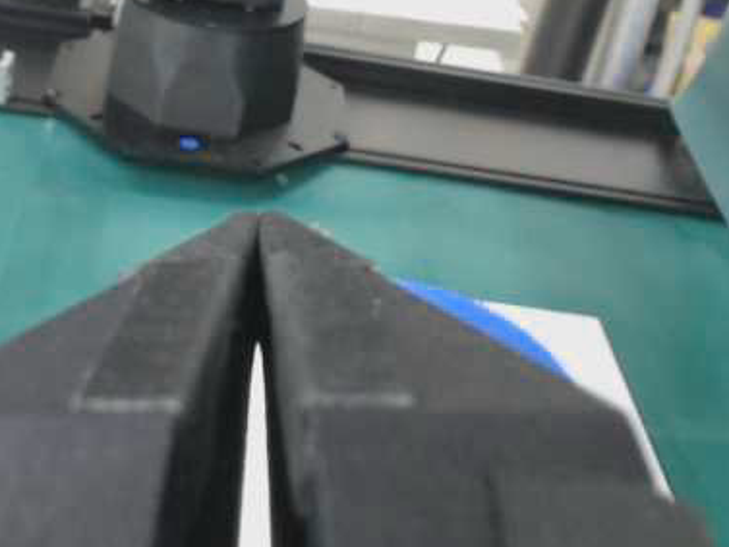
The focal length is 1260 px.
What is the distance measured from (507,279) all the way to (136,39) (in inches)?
9.81

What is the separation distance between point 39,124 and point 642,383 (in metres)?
0.382

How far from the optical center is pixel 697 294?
2.347 feet

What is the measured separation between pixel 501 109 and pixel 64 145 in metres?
0.310

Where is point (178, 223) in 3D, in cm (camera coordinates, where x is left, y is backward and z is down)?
(10.1, -68.3, -2.7)

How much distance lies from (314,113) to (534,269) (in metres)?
0.178

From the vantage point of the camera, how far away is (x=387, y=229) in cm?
72.2

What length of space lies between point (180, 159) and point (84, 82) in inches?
4.07

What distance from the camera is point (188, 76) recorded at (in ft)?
2.296

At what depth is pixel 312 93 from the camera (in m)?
0.811

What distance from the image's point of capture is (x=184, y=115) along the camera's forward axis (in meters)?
0.715

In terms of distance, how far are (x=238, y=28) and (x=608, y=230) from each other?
251mm

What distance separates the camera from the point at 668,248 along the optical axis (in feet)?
2.474

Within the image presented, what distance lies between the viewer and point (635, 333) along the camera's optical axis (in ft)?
2.212

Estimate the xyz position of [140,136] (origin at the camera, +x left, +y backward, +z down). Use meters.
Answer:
(0.129, -0.716, -0.079)

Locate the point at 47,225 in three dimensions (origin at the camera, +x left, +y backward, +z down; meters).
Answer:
(0.169, -0.662, -0.026)

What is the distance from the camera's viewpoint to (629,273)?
2.376 feet

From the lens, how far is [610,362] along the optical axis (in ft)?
2.124
